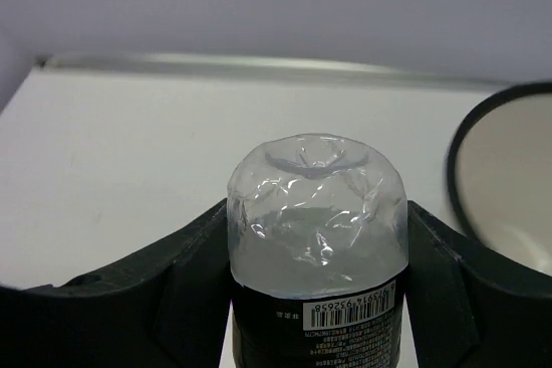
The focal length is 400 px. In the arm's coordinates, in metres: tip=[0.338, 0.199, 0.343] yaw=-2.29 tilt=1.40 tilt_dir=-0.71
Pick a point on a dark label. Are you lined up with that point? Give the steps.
Dark label: at (318, 343)
Going straight down, the gripper lands at: (346, 328)
Error right in the image ≈ 0.002 m
Error up in the image ≈ -0.048 m
Image right, in the arm's axes = (cos(yaw), sin(yaw)) = (cos(-2.29), sin(-2.29)) = (-0.659, -0.752)
Image up, in the arm's axes = (-sin(yaw), cos(yaw)) = (0.752, -0.659)
Move = error right × image right + error up × image up = 0.002 × (-0.659, -0.752) + (-0.048) × (0.752, -0.659) = (-0.037, 0.030) m
Target = tip + move = (0.338, 0.199) + (-0.037, 0.030) = (0.301, 0.229) m
Distance to move = √((-0.037)² + 0.030²) = 0.048 m
Lined up (within 0.02 m)? 0.048 ≥ 0.02, so no
